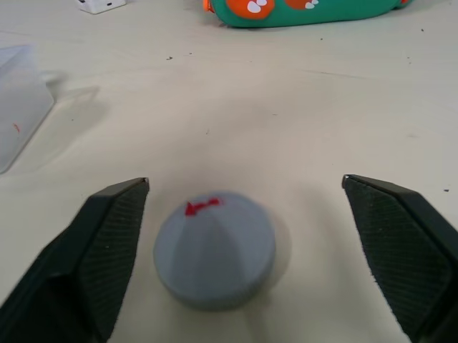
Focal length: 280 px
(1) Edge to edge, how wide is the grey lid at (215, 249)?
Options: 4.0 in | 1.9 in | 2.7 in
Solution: 1.9 in
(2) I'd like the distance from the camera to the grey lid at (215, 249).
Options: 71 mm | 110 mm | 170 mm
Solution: 110 mm
